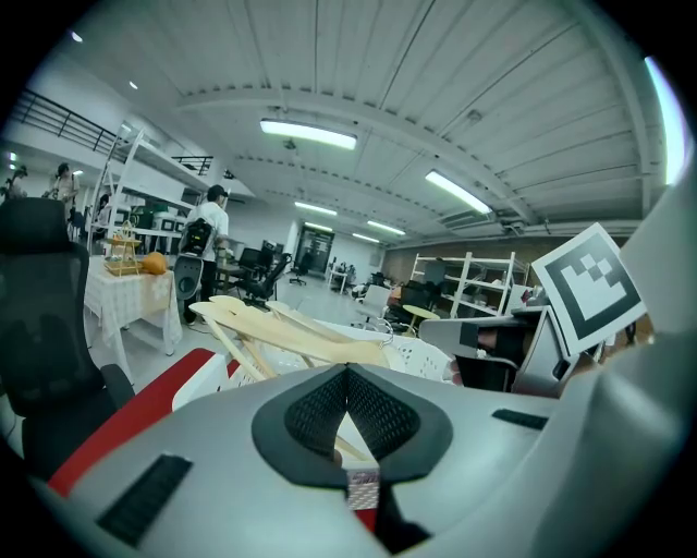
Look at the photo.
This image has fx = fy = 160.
Input: What's the distance from my viewpoint to point (465,194) in cm? A rough figure will do.
Output: 176 cm.
Input: Point (265,147) — depth in cm? A rough figure will do.
Output: Roughly 241 cm.
Input: Find the depth of point (477,276). Use cm. A rough figure will do.
Output: Estimated at 296 cm.
Input: Work out how far point (301,184) is from the camera's viewpoint. Use cm. A rough figure will do.
Output: The depth is 388 cm.
Input: How far is point (467,170) from me, looking through this camera in cm? A rough figure will do.
Output: 150 cm or so.
Input: Determine whether point (349,195) is located at a distance greater than 900 cm from the camera. (Y/N)
Output: N
